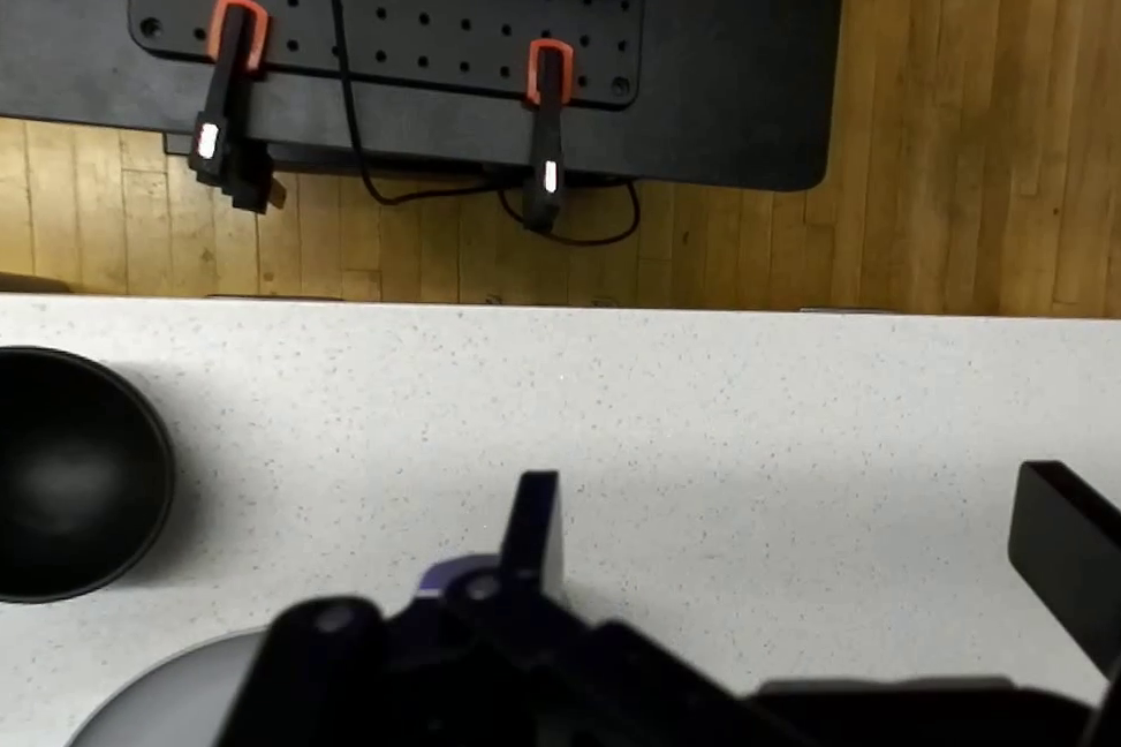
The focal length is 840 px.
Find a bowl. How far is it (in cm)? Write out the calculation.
Location: (28, 473)
Edges: (30, 347), (30, 603)
Size in pixels = 603 - 347 = 256 px
Physical size ~ 12.1 cm
Depth = focal length * physical size / size in pixels = 840 * 12.1 / 256 = 39.7 cm
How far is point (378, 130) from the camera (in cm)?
53.8
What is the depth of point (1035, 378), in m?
0.593
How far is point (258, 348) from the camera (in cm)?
46.4
